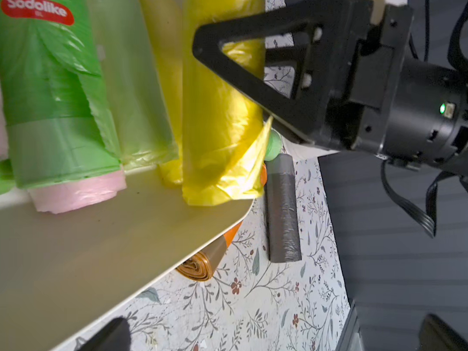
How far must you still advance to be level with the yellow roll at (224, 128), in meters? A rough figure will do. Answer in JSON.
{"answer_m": 0.08}

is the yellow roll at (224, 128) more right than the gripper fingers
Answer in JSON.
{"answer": false}

